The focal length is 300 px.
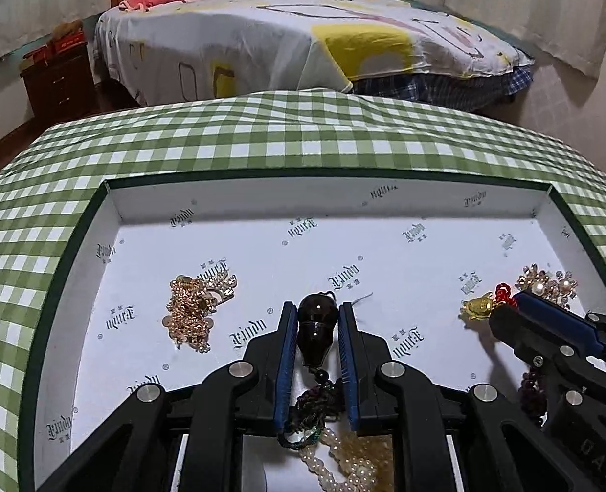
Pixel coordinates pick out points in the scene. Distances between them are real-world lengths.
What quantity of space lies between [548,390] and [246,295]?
14.5 cm

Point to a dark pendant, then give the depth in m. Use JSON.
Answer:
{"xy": [317, 325], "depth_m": 0.119}

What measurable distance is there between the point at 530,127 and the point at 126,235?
179.0cm

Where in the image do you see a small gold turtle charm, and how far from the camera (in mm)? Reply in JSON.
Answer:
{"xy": [477, 308], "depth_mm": 137}

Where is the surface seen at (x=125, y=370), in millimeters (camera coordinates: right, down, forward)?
(-88, 61, 121)

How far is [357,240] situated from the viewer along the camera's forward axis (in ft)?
0.59

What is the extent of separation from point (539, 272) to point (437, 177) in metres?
0.10

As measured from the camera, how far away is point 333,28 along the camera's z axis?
1.134 feet

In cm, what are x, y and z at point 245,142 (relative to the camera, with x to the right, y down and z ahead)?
(-4.8, -8.5, 23.6)

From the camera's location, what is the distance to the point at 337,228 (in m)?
0.18

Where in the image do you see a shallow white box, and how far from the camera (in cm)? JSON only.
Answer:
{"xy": [416, 265], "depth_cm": 16.8}

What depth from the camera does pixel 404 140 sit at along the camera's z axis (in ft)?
0.78

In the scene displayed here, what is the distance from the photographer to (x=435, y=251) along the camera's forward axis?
175 mm

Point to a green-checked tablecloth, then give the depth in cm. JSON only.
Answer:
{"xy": [269, 133], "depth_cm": 24.2}

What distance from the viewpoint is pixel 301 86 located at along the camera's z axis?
0.37 metres

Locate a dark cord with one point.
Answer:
(313, 412)

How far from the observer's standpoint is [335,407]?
0.11m

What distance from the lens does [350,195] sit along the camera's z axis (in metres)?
0.18

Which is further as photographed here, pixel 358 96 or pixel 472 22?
pixel 472 22

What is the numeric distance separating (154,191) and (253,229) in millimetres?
67

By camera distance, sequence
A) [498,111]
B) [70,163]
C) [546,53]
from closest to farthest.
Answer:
[70,163] → [546,53] → [498,111]

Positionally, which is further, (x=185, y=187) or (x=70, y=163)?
(x=70, y=163)
